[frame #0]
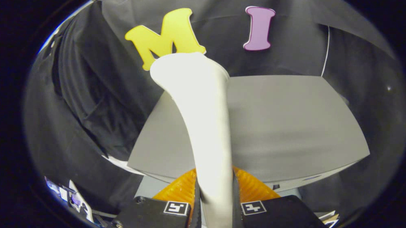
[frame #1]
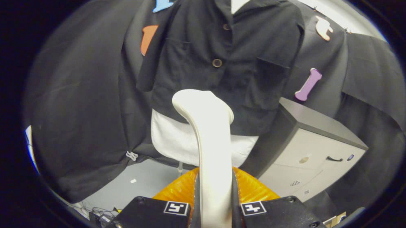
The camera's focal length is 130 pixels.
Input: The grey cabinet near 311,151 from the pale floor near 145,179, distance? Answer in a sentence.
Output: They're about 1152 mm apart.
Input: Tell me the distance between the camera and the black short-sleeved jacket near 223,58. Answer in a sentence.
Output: I'd say 278 mm.
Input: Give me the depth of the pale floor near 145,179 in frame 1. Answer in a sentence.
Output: Its depth is about 898 mm.
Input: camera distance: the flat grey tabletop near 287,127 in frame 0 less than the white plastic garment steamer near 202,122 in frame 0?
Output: No.
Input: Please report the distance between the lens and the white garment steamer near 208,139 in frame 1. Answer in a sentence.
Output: It's about 120 mm away.
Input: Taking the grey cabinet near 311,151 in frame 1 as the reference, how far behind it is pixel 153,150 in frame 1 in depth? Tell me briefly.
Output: About 871 mm.
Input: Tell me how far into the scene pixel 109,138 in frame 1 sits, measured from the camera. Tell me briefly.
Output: 794 mm or so.
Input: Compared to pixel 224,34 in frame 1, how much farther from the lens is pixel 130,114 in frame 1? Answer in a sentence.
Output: Pixel 130,114 in frame 1 is 659 mm farther back.
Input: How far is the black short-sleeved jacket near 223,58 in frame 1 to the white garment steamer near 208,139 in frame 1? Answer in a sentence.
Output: I get 240 mm.
